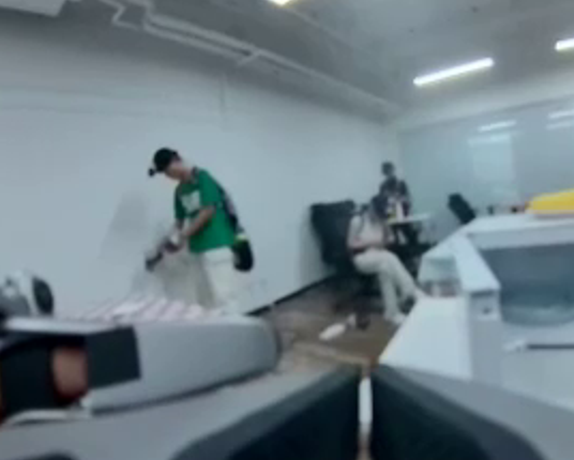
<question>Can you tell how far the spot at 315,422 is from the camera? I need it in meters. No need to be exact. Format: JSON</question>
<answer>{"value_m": 0.08}</answer>
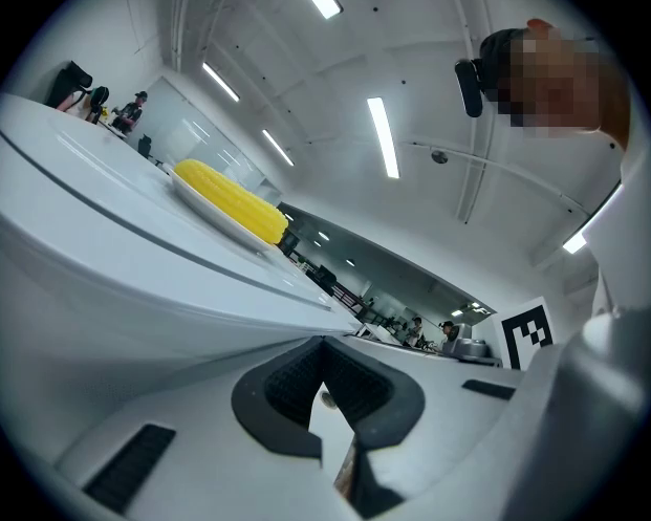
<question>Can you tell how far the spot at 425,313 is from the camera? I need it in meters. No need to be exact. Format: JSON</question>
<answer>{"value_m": 4.84}</answer>
